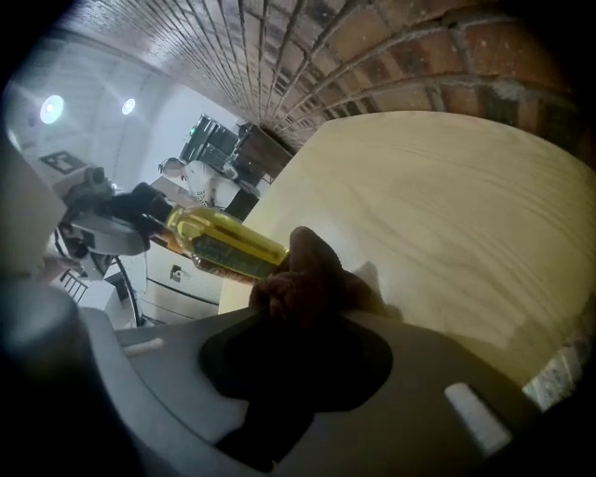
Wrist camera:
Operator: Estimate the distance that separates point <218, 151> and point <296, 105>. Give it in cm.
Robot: 517
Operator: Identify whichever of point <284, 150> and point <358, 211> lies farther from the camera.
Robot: point <284, 150>
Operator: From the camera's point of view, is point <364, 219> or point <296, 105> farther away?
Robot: point <296, 105>
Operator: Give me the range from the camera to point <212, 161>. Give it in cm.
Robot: 425
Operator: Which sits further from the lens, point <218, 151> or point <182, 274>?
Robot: point <218, 151>
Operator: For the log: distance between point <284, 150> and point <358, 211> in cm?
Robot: 194
